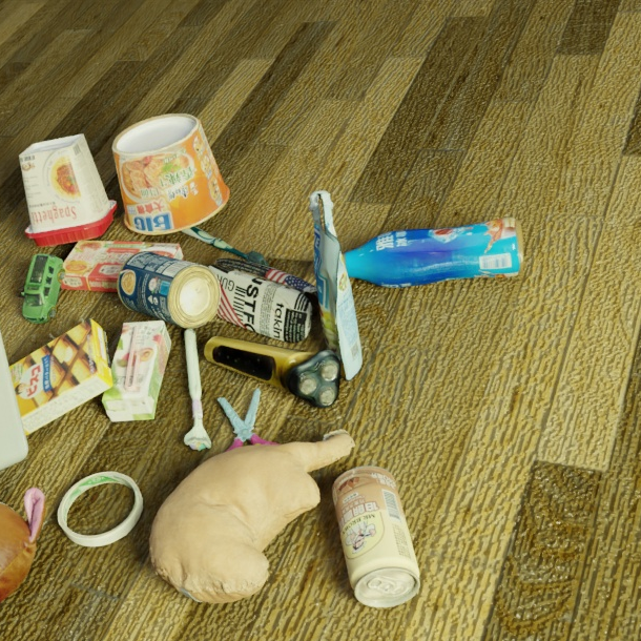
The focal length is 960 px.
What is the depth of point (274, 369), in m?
0.999
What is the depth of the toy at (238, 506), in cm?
88.5
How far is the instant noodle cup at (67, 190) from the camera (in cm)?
130.2
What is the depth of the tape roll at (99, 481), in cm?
96.7
